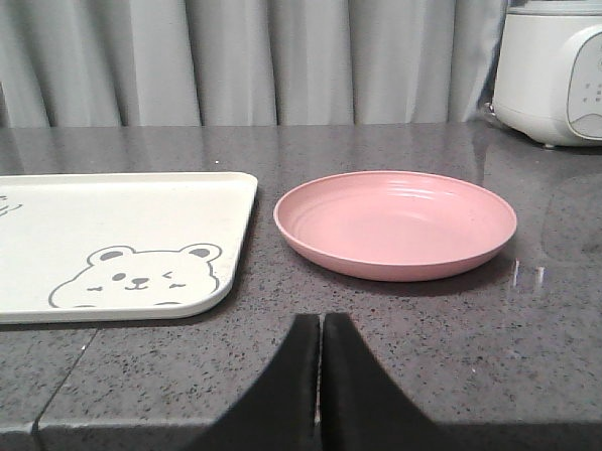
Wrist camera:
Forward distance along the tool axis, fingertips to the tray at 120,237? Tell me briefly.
Around 301 millimeters to go.
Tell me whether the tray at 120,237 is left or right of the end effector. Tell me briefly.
My answer: left.
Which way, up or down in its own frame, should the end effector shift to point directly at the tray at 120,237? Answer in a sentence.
In gripper coordinates, the vertical direction toward the tray at 120,237 is down.
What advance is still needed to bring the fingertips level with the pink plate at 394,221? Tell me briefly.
318 millimeters more.
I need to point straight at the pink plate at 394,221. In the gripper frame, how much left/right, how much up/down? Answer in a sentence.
The gripper should go 68 millimeters right and 86 millimeters down.
